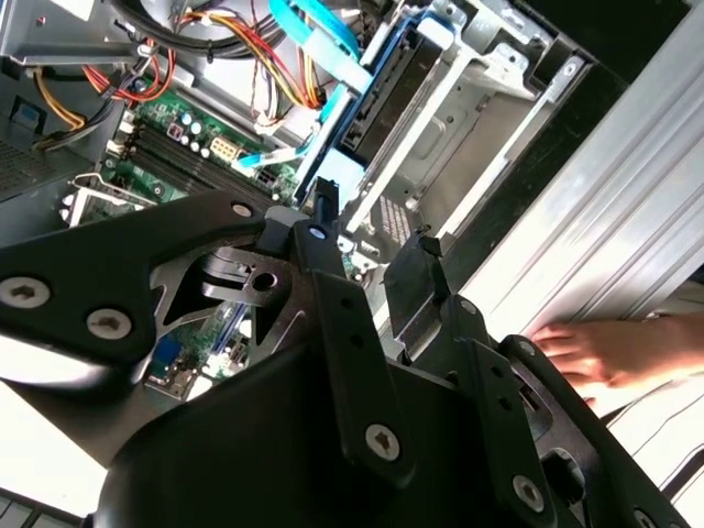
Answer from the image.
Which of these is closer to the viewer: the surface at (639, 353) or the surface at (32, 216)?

the surface at (32, 216)

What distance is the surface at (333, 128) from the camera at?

0.223 metres

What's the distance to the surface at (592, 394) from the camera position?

0.400 metres

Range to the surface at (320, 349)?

0.079 metres

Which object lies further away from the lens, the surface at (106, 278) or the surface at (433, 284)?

the surface at (433, 284)

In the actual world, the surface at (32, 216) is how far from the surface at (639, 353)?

0.530 metres

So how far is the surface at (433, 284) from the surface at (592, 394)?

0.355 metres

